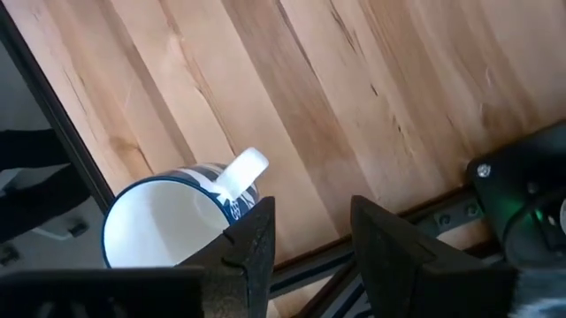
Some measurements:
In this image, the depth of the black frame rail located at (64, 122) is roughly 27.7 centimeters.
The spot at pixel (319, 101) and the blue-and-white mug located at (168, 224) sit about 15.8 centimeters from each other.
The camera is separated from the blue-and-white mug located at (168, 224) by 21.9 centimeters.
